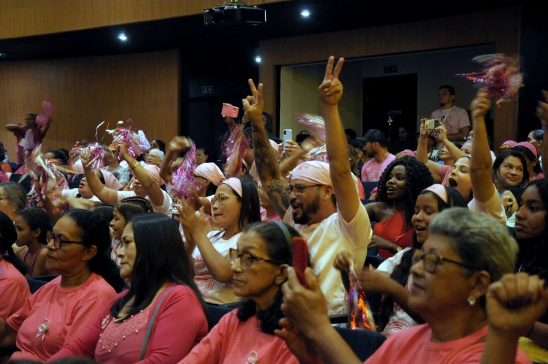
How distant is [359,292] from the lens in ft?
7.55

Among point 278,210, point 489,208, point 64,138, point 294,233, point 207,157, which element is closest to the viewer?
point 294,233

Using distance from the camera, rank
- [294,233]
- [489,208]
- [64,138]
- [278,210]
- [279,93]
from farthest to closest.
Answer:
[64,138] > [279,93] > [278,210] > [489,208] > [294,233]

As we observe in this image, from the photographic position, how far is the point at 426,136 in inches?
219

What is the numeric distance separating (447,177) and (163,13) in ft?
17.0

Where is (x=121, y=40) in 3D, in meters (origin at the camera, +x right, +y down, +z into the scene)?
(-2.39, -2.22, 10.59)

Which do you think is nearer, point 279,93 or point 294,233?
point 294,233

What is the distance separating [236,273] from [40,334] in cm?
126

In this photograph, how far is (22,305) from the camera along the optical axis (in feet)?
11.6

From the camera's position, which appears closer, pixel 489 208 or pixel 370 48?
pixel 489 208

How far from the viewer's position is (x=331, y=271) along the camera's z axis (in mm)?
2904

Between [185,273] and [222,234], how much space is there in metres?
0.96

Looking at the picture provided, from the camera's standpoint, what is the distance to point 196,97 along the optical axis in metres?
14.3

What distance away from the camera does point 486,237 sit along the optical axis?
1.71 meters

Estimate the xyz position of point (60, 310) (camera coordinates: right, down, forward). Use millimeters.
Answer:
(-983, 593, 3107)

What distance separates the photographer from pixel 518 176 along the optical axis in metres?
4.53

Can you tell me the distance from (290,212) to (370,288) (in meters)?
1.38

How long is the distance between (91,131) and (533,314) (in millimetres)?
12056

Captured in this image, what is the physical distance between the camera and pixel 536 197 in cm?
280

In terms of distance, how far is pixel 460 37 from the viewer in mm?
8336

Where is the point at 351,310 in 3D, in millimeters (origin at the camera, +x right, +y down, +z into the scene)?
(273, 453, 2387)

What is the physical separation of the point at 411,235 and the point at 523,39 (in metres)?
4.78

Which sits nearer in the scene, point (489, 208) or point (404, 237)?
point (489, 208)
